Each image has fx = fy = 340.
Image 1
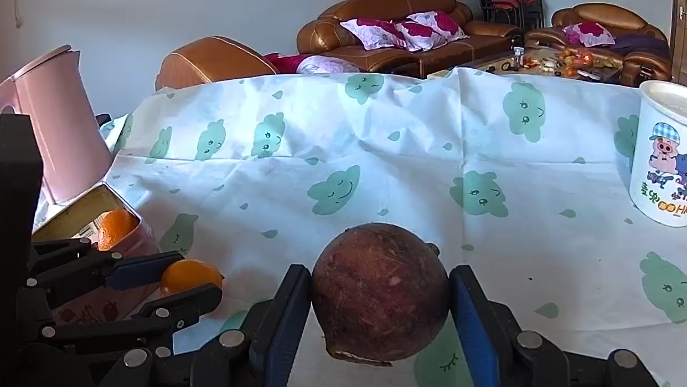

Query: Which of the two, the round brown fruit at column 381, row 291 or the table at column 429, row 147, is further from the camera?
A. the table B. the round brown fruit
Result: A
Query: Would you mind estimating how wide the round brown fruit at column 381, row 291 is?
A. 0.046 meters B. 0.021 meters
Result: A
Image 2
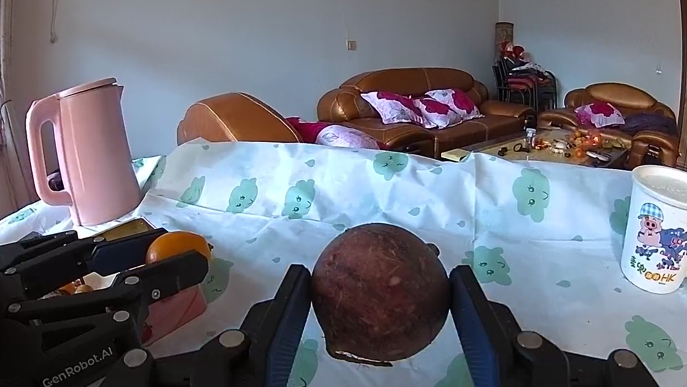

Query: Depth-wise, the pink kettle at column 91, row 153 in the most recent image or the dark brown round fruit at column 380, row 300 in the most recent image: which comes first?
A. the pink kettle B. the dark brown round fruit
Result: B
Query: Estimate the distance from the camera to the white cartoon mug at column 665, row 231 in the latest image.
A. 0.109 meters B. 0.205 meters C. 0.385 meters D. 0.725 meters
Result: B
